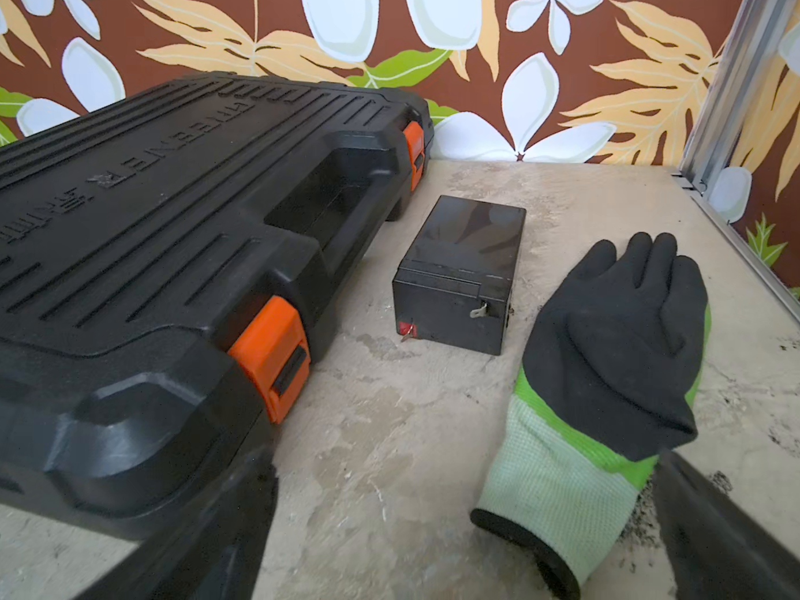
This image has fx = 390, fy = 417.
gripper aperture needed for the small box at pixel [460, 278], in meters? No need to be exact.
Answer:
approximately 0.07 meters
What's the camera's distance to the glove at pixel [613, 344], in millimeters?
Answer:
approximately 229 millimeters
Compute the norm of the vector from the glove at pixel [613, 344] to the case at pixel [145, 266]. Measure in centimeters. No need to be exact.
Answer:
approximately 25 centimeters
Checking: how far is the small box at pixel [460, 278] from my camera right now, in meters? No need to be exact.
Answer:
approximately 0.23 meters
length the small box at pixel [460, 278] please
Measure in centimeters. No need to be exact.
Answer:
approximately 10 centimeters
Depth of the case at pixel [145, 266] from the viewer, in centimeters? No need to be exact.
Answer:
approximately 18 centimeters
